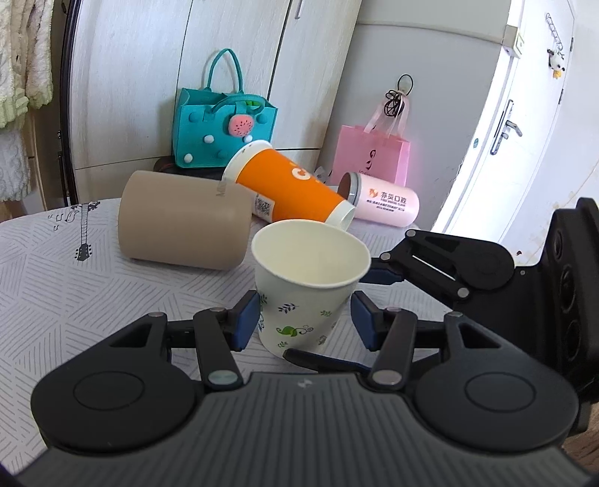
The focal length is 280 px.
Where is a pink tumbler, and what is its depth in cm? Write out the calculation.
Pixel: (382, 200)
Opposite edges: (367, 221), (381, 179)
Size in the image = sqrt((381 - 367)**2 + (221 - 179)**2) = 44 px
Physical size ~ 6.1 cm
Depth = focal length * physical size / size in the image = 280 * 6.1 / 44 = 38.8 cm
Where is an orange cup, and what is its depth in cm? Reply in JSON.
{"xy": [288, 187], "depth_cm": 28.5}
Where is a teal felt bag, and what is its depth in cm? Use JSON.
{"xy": [224, 124], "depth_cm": 72.0}
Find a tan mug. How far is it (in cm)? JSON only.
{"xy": [184, 220], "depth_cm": 19.5}
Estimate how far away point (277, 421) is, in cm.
4.6
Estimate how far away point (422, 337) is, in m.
0.10
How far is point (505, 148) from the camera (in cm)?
84.3
